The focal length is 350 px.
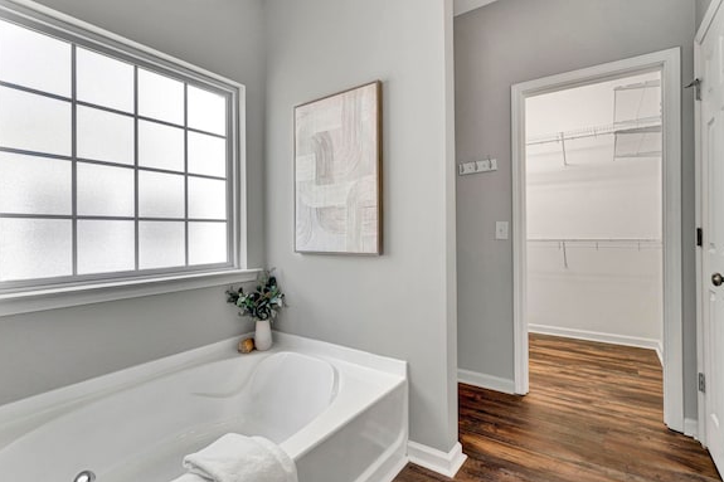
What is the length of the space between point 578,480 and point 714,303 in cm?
103

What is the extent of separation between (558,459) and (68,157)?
8.90ft

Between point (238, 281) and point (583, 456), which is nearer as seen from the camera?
point (583, 456)

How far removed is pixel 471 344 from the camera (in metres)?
2.62

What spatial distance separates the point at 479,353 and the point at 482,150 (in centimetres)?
149

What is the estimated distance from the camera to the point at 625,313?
137 inches

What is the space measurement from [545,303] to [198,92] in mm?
3927

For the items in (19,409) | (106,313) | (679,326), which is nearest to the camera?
(19,409)

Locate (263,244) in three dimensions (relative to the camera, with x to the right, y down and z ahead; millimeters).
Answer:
(-682, 25, 2390)

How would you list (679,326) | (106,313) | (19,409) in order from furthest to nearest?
(679,326), (106,313), (19,409)

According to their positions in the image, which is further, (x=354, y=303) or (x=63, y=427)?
(x=354, y=303)

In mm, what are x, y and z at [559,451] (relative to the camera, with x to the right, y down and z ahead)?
(1004, 1069, 1788)

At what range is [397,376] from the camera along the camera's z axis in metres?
1.76

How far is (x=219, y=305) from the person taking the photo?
2.10 metres

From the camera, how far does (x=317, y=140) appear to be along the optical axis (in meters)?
2.05

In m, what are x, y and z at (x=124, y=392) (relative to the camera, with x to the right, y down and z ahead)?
(-1.08, 0.69, 1.57)

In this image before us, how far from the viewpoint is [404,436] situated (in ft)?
5.69

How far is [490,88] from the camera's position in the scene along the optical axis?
2520 millimetres

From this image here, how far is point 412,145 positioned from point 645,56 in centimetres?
151

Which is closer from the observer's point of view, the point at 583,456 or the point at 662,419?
the point at 583,456

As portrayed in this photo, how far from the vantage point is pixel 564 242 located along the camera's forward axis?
3.85 m

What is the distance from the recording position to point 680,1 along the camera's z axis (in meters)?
1.91

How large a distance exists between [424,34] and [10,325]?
217 centimetres
